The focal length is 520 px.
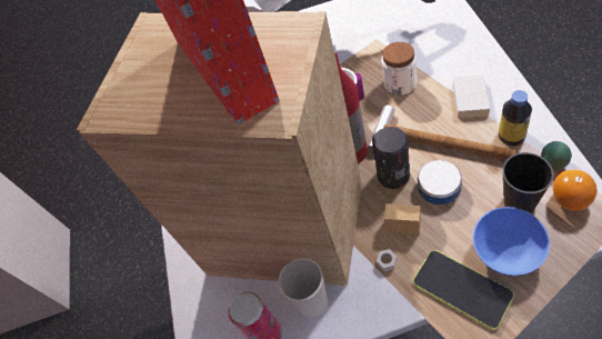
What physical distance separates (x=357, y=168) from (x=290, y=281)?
0.801 feet

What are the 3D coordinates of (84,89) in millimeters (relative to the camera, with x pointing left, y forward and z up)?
(1071, 2741, 403)

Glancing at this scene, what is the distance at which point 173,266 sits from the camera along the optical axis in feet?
3.346

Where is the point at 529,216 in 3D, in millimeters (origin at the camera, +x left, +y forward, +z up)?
(-399, 872, -82)

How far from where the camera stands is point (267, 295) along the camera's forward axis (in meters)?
0.945

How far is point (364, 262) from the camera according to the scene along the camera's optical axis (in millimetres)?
938

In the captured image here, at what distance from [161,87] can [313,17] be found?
0.699 ft

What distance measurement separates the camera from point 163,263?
2.072m

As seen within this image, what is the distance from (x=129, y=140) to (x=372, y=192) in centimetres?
51.4

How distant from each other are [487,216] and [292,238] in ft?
1.163

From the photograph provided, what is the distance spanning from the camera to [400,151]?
35.97 inches

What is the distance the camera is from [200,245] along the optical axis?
0.873 meters

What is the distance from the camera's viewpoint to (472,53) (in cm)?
117.0

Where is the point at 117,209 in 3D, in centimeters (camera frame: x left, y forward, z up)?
(75.3, 226.8, -16.4)

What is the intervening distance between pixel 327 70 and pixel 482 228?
41.9cm

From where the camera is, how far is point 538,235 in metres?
0.866

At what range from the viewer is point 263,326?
81.4 centimetres
